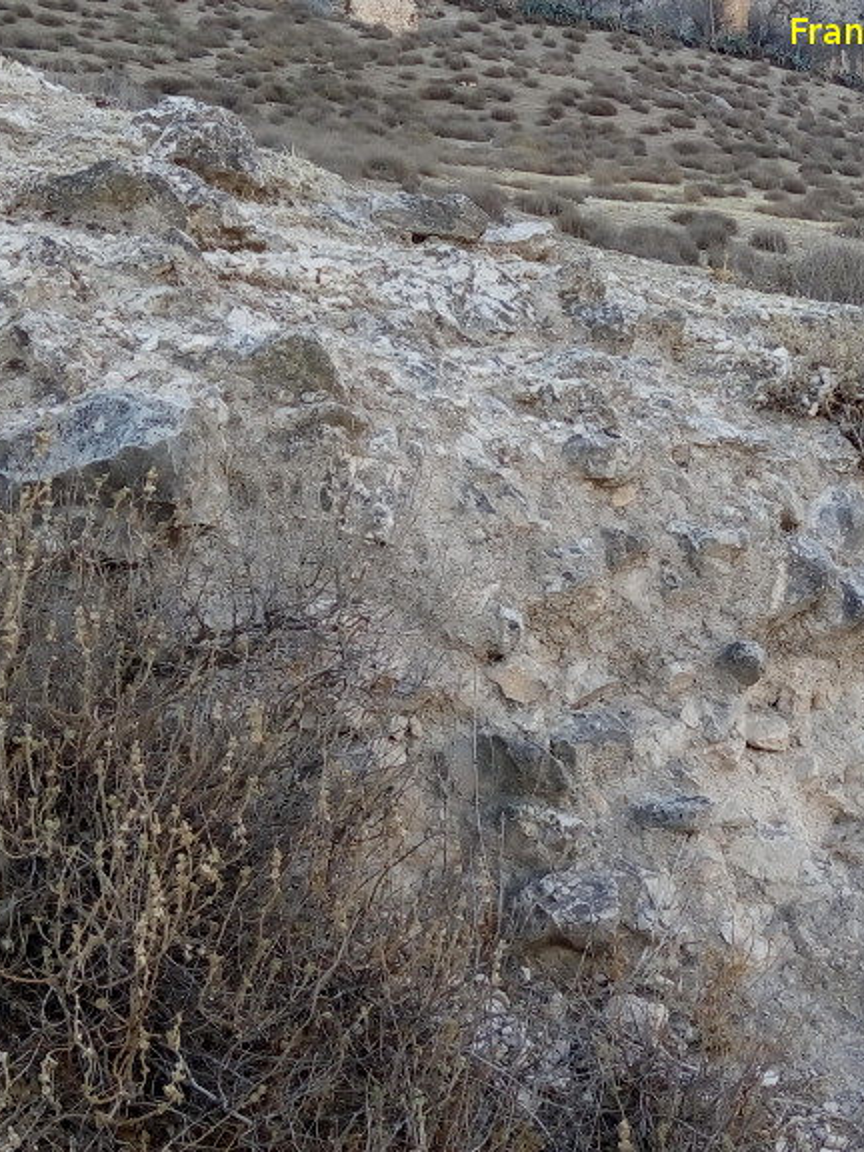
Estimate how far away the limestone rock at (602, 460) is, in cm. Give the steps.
Endpoints: (562, 457), (634, 457)
Actual span ≈ 21.9 cm
Apparent span = 634 − 562 = 72 px
Focal length ≈ 1300 px
Distance = focal length × actual span / apparent span = 1300 × 21.9 / 72 = 395.4 cm
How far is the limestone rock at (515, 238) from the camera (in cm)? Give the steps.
Endpoints: (480, 240), (558, 240)
Actual span ≈ 31.2 cm
Apparent span = 558 − 480 = 78 px
Distance = focal length × actual span / apparent span = 1300 × 31.2 / 78 = 520.0 cm
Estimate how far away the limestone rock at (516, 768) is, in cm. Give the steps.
Endpoints: (474, 761), (568, 773)
Actual span ≈ 24.4 cm
Apparent span = √((568 − 474)² + (773 − 761)²) = 95 px
Distance = focal length × actual span / apparent span = 1300 × 24.4 / 95 = 333.9 cm
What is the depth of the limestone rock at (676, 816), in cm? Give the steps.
Endpoints: (630, 809), (711, 815)
Actual span ≈ 21.1 cm
Apparent span = √((711 − 630)² + (815 − 809)²) = 81 px
Distance = focal length × actual span / apparent span = 1300 × 21.1 / 81 = 338.6 cm
